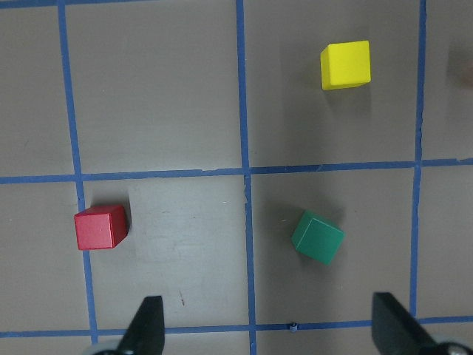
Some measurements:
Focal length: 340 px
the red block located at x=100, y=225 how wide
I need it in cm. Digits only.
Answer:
6
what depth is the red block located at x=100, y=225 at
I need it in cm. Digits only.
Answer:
44
